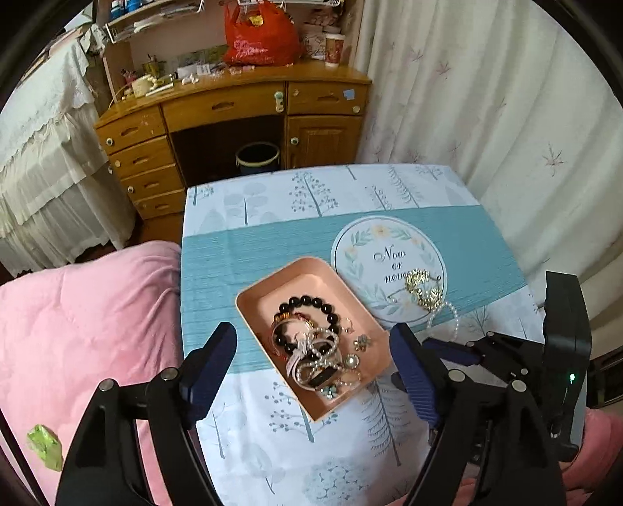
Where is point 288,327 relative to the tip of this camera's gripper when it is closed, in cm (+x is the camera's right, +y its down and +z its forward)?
(-2.9, 4.9, 18.0)

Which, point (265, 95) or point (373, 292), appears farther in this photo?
point (265, 95)

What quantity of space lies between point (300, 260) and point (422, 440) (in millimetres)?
307

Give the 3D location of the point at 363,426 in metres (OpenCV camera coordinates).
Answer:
(0.067, 0.207, 0.249)

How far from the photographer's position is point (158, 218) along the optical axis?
1156 mm

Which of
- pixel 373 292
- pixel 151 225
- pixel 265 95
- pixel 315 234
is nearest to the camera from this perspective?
pixel 373 292

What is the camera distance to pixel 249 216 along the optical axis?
0.405m

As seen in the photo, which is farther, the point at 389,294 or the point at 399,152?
the point at 399,152

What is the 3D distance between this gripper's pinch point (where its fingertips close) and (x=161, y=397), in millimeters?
86

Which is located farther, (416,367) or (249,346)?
(249,346)

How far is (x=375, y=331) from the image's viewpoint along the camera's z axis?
286 millimetres

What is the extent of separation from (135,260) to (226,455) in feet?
1.599

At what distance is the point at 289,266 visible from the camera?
1.022 ft

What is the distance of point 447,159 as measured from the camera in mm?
591

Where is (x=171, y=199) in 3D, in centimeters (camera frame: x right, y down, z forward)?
(-71.2, -33.2, 105.5)

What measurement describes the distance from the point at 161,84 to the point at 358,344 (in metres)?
1.175

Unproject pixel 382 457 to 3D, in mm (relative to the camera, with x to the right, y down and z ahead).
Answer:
(95, 251, 225)

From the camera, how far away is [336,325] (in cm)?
30.5

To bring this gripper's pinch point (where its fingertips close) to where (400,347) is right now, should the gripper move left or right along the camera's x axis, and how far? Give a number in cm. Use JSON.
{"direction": "right", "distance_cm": 4.3}

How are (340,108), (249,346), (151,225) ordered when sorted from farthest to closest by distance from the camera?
(151,225), (340,108), (249,346)

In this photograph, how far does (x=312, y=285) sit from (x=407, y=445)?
271mm

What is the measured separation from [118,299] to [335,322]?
49.2 centimetres

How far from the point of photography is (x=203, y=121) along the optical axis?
2.501 feet

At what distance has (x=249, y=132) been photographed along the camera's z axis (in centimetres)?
119.6

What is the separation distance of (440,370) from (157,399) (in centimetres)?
10.7

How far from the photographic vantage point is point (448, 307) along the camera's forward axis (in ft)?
1.114

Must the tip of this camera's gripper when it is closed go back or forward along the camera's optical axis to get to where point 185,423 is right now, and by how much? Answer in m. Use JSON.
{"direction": "back", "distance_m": 0.072}
